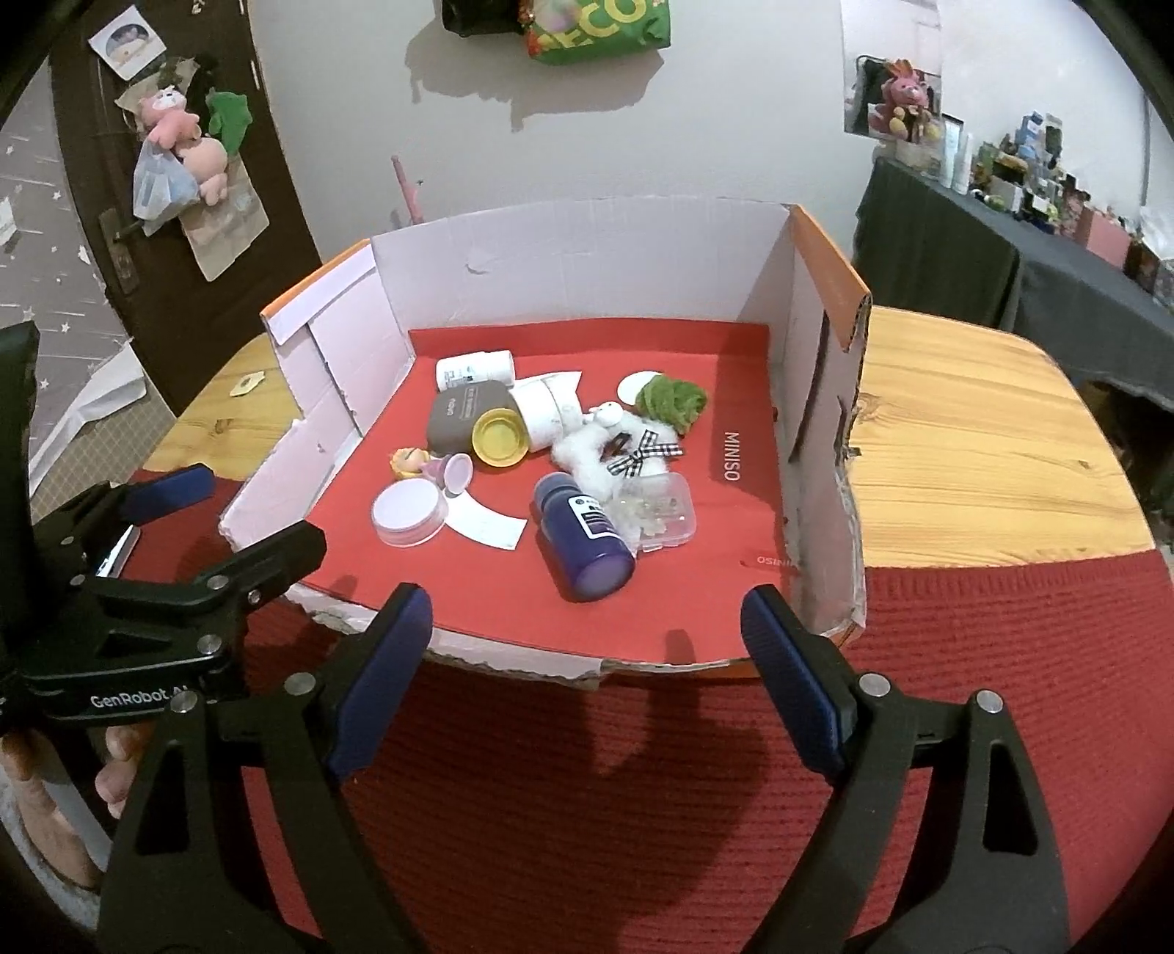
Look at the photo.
In a selfie-style mirrored version of this photo, is the round pink lid on the right side? yes
If the goal is to get the round pink lid farther from the photo's vertical midline, should I tap its left or right side? right
